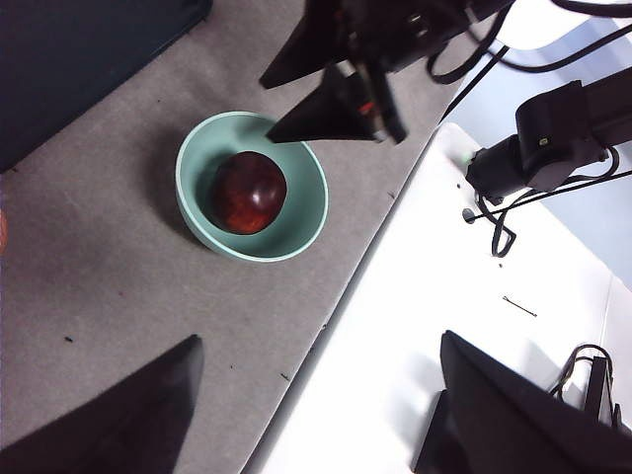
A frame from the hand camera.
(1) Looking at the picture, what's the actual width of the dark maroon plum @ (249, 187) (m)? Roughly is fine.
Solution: around 0.05m
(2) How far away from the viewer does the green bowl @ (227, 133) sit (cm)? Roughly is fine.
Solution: around 36cm
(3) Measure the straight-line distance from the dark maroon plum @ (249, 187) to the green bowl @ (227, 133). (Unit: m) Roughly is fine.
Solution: around 0.06m
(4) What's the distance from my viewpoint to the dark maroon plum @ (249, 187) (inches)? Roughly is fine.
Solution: around 13in
